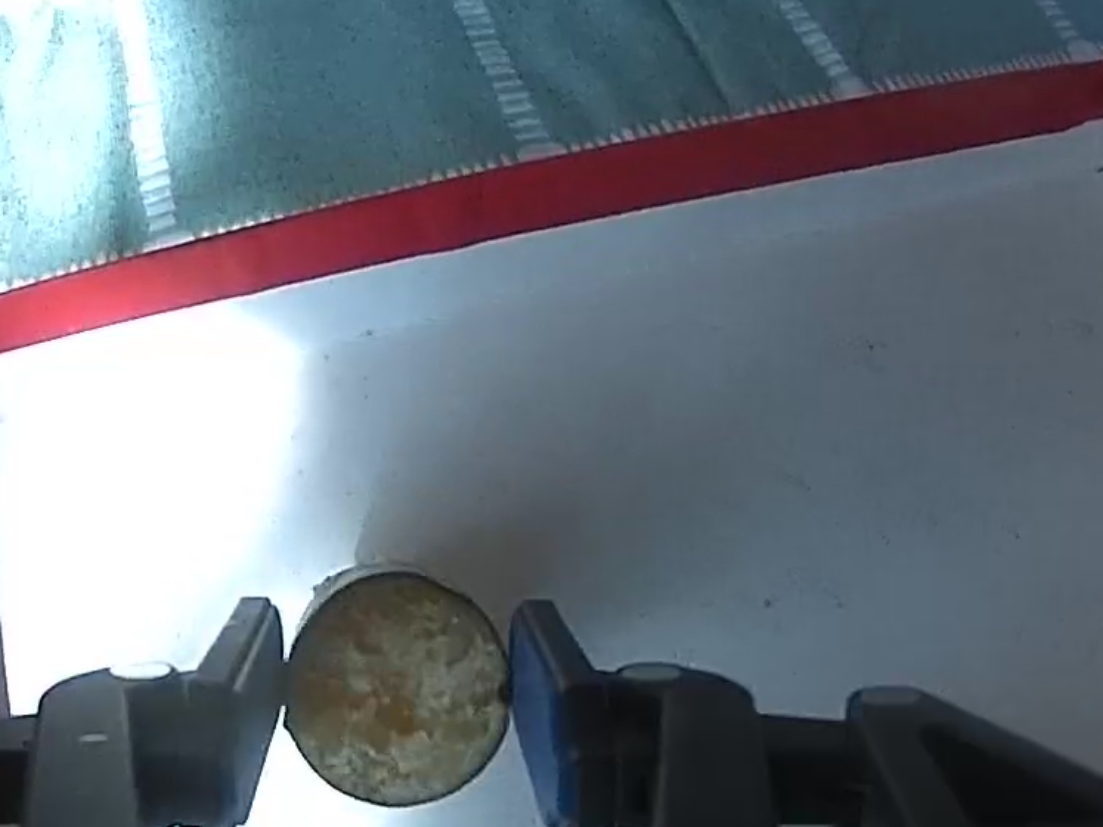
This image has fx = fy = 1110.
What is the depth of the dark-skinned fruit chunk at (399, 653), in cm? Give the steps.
Physical size ≈ 3.3 cm
Edges: (387, 806), (407, 569)
Size in the image = √((407 - 387)² + (806 - 569)²) = 238 px
Depth = focal length · physical size / size in the image = 1110 · 3.3 / 238 = 15.4 cm
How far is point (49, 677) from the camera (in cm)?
19.3
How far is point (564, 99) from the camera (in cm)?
26.8
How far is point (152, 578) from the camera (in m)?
0.203
